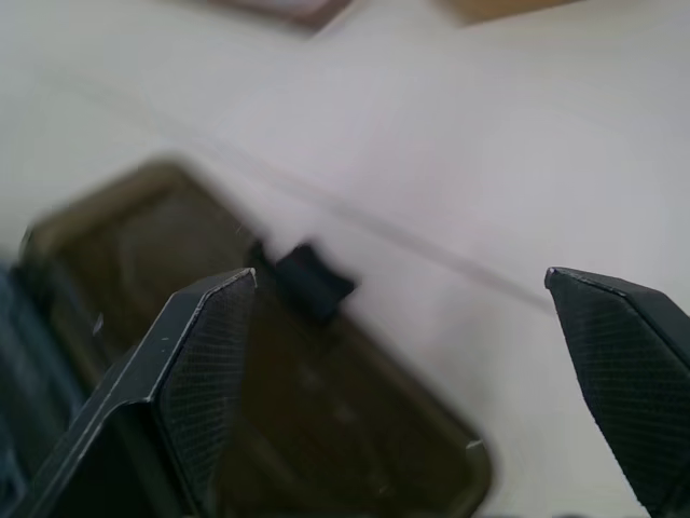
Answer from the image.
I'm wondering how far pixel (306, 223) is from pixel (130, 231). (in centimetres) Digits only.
8

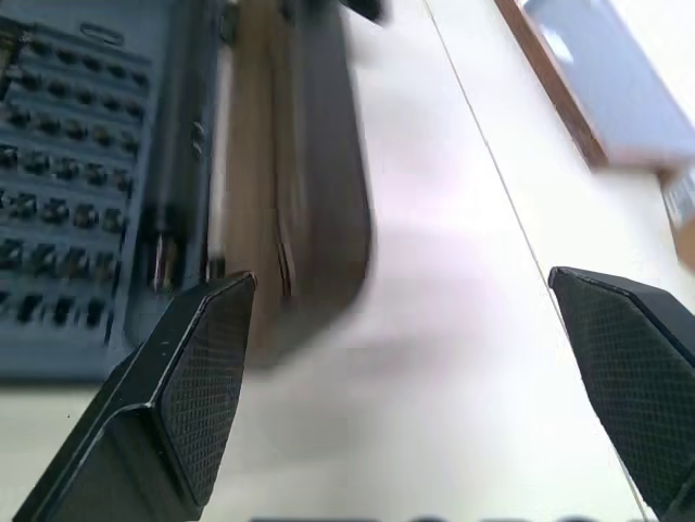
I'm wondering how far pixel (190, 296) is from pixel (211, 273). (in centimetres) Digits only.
8

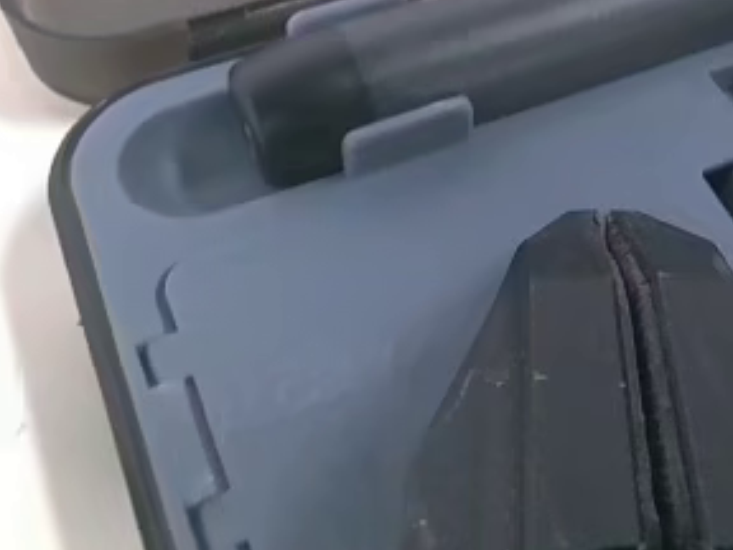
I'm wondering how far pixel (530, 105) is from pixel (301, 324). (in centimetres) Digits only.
4

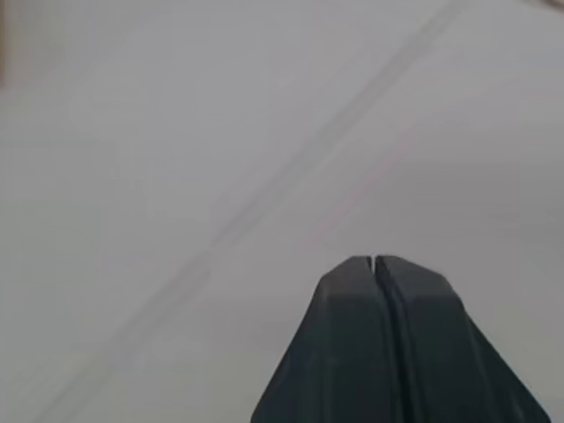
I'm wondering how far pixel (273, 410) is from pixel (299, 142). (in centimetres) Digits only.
23

